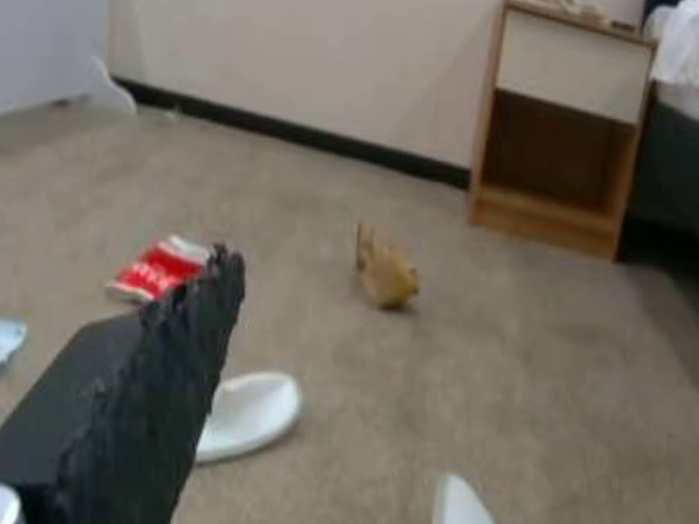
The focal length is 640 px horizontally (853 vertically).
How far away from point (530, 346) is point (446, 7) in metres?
1.005

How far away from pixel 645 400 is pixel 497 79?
2.547ft

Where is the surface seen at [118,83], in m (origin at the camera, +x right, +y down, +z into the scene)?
(-0.682, -0.405, 2.078)

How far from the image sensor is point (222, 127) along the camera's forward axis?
202.0 cm

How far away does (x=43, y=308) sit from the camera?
38.36 inches

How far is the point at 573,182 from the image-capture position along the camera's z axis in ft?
5.496

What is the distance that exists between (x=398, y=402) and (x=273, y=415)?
194 millimetres

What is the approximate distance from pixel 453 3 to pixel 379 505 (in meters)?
1.393

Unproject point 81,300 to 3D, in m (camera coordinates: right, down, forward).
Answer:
(-0.382, 0.043, 1.006)

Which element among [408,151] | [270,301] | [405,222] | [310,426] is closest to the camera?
[310,426]

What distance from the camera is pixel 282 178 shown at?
1699mm

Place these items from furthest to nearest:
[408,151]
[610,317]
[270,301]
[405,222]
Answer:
1. [408,151]
2. [405,222]
3. [610,317]
4. [270,301]

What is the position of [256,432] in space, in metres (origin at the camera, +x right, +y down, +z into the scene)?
(-0.104, 0.149, 0.765)

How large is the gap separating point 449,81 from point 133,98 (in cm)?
95.8

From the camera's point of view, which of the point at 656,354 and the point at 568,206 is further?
the point at 568,206

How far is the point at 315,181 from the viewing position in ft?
5.651

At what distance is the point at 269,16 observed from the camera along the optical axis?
6.421 feet

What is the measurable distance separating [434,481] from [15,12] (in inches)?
55.03

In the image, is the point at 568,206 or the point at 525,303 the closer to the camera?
the point at 525,303

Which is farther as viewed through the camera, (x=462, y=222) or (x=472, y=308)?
(x=462, y=222)

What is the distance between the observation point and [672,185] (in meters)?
1.369

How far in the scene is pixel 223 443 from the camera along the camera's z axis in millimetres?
745

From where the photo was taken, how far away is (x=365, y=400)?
894 millimetres
